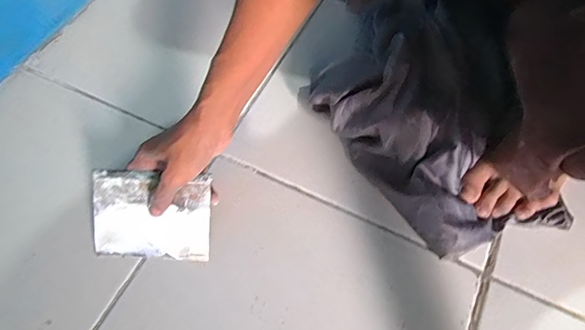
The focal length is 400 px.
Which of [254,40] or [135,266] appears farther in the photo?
[135,266]

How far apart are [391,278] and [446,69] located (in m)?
0.22

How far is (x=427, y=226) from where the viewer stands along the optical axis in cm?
40.6

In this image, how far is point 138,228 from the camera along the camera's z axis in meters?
0.41

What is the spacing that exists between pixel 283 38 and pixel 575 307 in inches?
14.85

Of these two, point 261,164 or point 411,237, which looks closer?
point 411,237

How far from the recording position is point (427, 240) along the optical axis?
41.3 cm

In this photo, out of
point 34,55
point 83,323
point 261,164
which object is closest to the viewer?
point 83,323

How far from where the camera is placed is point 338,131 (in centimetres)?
44.1

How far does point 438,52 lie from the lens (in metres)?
0.43

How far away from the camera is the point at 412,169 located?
1.395 feet

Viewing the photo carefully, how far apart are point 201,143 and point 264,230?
4.75 inches

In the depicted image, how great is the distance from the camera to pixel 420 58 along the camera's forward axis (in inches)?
16.67

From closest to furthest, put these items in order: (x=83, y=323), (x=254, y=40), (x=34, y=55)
1. (x=254, y=40)
2. (x=83, y=323)
3. (x=34, y=55)

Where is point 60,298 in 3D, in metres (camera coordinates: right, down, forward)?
(-0.227, 0.131, 0.393)

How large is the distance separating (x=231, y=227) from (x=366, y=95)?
202 mm

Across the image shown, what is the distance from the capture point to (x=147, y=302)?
395mm

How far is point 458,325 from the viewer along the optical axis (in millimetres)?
381

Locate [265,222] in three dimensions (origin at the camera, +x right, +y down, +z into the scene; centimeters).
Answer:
(-2.9, 6.2, 43.2)

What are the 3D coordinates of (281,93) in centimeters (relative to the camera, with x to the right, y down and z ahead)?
(-1.4, -9.1, 50.7)

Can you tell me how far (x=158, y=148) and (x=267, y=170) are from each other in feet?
0.44

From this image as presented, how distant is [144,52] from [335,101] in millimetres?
289

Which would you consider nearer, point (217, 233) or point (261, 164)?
point (217, 233)
